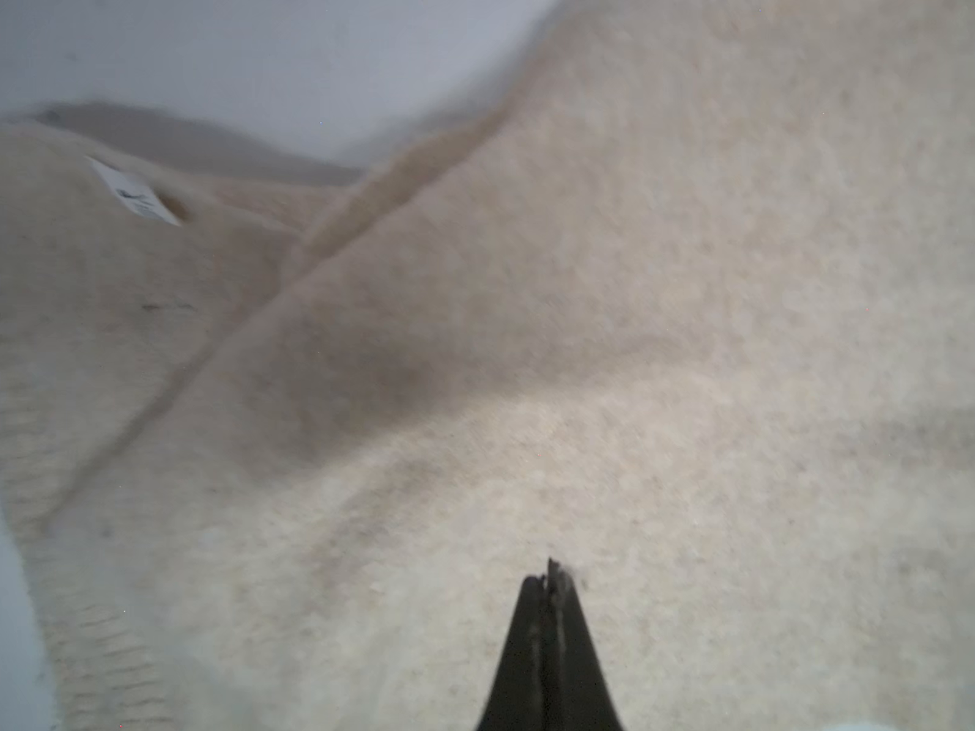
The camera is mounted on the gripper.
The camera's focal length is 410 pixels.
In the gripper's frame, what's the up/down move from the current aim to the scarf at (722, 317)?
0.028 meters up
Depth of the scarf at (722, 317) from the viewer?
0.164 meters
State whether the scarf at (722, 317) appears left or right of the gripper.
right
